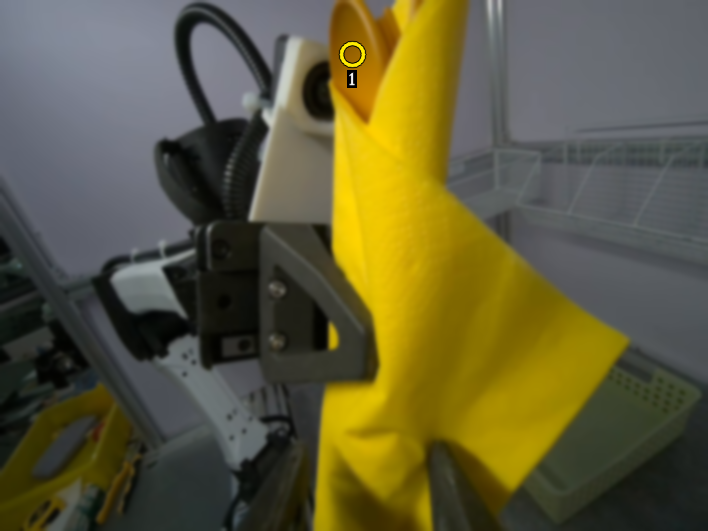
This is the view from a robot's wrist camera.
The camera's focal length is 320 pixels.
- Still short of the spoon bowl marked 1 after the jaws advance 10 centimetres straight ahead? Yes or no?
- No.
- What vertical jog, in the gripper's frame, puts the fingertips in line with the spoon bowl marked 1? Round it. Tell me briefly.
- 10 centimetres up in the tool frame.
